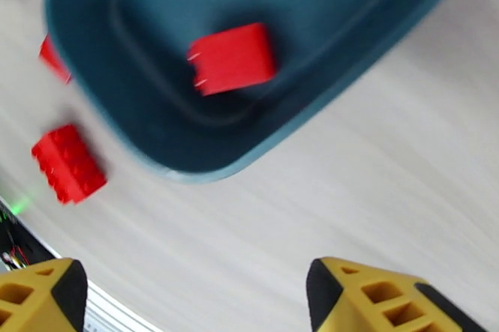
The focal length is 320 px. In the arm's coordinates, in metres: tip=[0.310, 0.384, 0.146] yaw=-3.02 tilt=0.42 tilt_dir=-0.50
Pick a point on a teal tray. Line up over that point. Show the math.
Teal tray: at (83, 27)
Going straight down, the gripper lands at: (272, 152)
Offset right in the image: about -0.117 m
Offset up in the image: about 0.086 m
Image right, in the arm's axes = (cos(yaw), sin(yaw)) = (cos(-3.02), sin(-3.02)) = (-0.993, -0.121)
Image up, in the arm's axes = (-sin(yaw), cos(yaw)) = (0.121, -0.993)
Move = offset right * image right + offset up * image up = -0.117 * (-0.993, -0.121) + 0.086 * (0.121, -0.993) = (0.127, -0.071) m
New position = tip + move = (0.310, 0.384) + (0.127, -0.071) = (0.437, 0.313) m
Distance to move = sqrt(0.127^2 + (-0.071)^2) = 0.145 m
Lined up before moving (within 0.02 m)? 0.145 >= 0.02, so no
